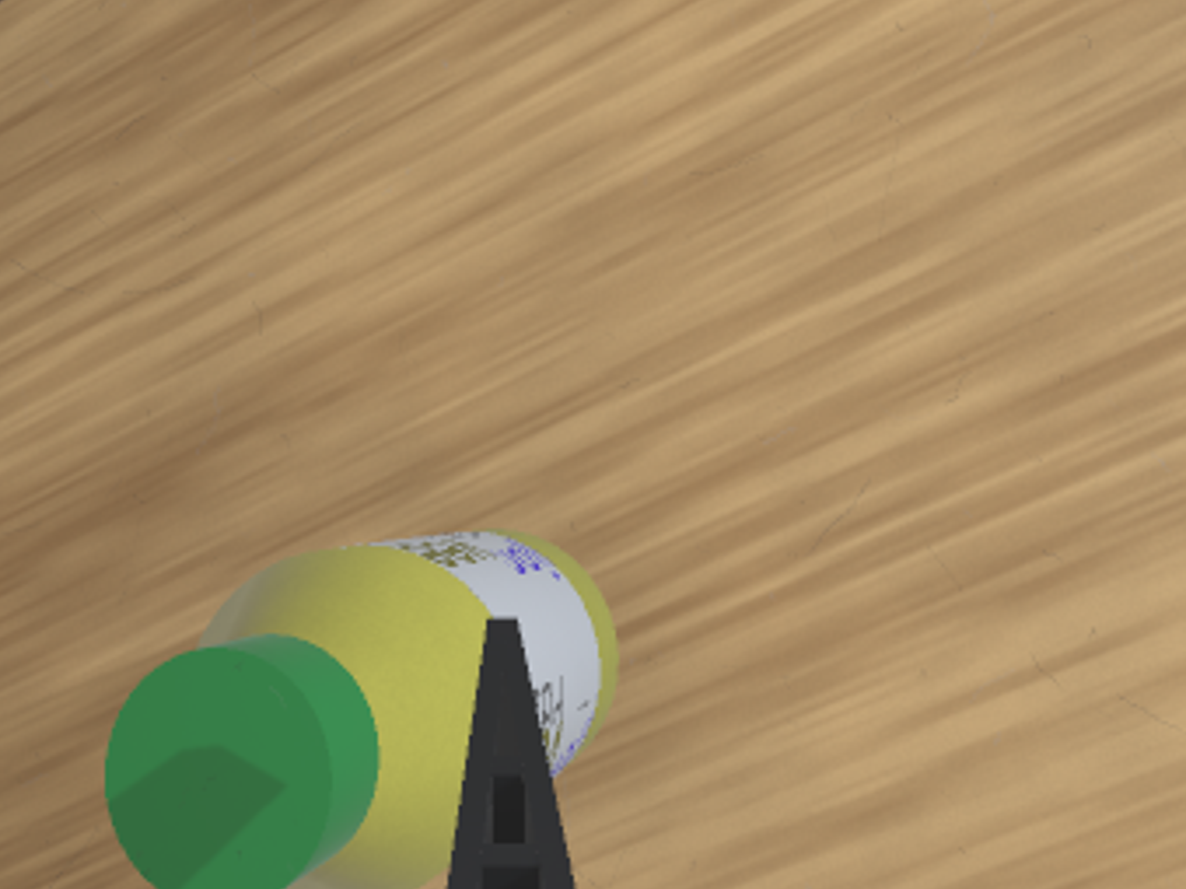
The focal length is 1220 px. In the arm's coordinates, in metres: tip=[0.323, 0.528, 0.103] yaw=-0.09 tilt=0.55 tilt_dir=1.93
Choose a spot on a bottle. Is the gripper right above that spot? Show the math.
Bottle: pixel (344, 719)
Going straight down, the gripper lands at: (350, 608)
Offset right in the picture ≈ 0.007 m
Offset up in the picture ≈ -0.011 m
Picture right, in the arm's axes = (cos(yaw), sin(yaw)) = (cos(-0.09), sin(-0.09)) = (0.996, -0.090)
Picture up, in the arm's axes = (-sin(yaw), cos(yaw)) = (0.090, 0.996)
Move = offset right × picture right + offset up × picture up = 0.007 × (0.996, -0.090) + (-0.011) × (0.090, 0.996) = (0.006, -0.012) m
Target = tip + move = (0.323, 0.528) + (0.006, -0.012) = (0.329, 0.516) m
Length of the move = √(0.006² + (-0.012)²) = 0.013 m
Lined up (within 0.02 m)? 0.013 < 0.02, so yes
